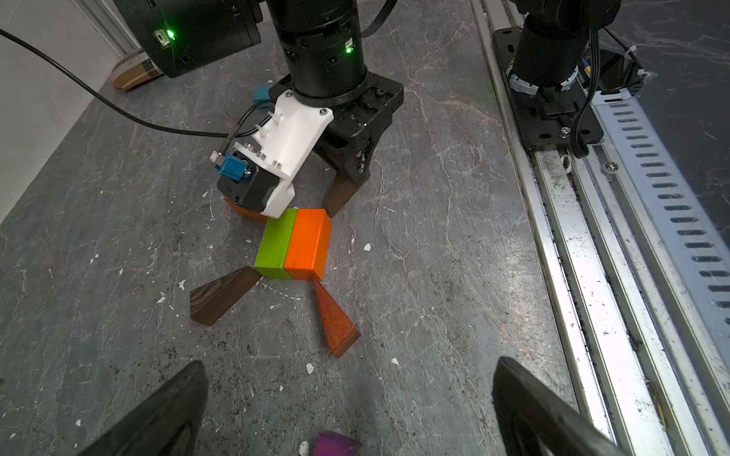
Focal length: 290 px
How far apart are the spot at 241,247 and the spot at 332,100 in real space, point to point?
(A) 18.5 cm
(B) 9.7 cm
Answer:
(A)
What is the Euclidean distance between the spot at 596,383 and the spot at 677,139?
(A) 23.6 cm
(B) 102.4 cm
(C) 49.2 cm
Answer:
(A)
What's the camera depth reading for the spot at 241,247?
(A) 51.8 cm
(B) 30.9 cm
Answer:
(B)
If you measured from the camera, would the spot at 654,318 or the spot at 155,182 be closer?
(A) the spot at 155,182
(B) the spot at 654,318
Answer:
(B)
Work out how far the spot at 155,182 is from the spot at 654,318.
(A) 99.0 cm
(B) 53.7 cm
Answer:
(B)
